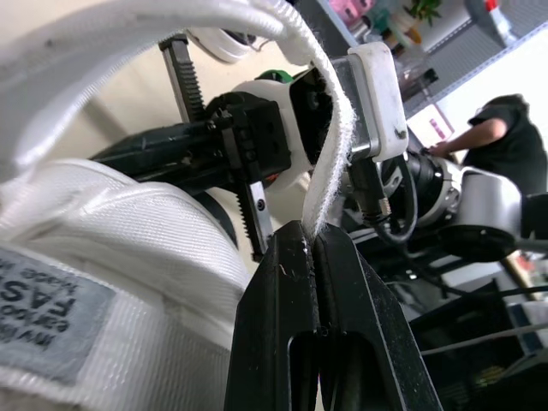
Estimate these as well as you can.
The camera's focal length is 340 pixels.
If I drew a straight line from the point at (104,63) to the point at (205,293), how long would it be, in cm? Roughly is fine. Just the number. 6
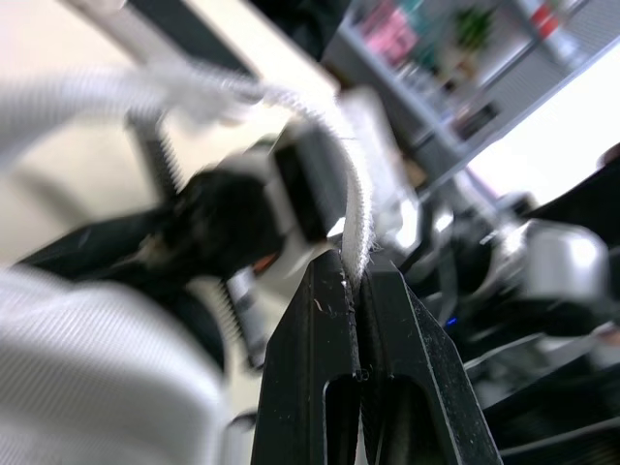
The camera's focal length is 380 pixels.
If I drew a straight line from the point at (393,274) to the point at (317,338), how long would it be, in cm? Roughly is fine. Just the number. 2
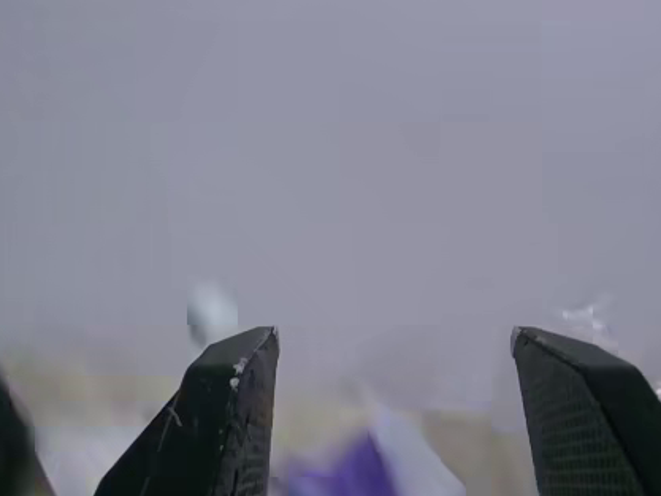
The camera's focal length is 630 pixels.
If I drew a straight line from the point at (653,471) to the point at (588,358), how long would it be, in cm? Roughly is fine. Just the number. 2
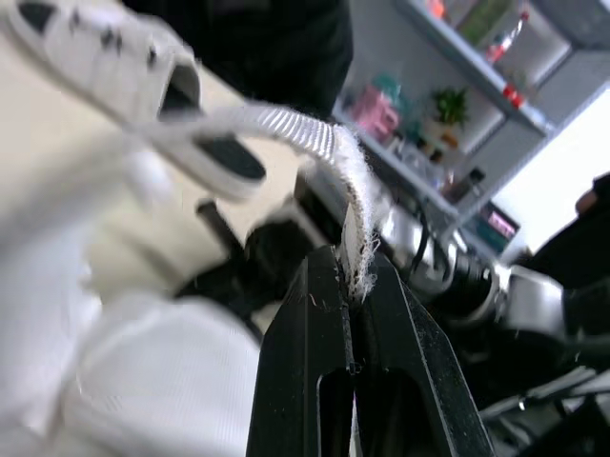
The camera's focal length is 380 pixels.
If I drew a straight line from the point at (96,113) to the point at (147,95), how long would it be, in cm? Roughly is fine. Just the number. 5
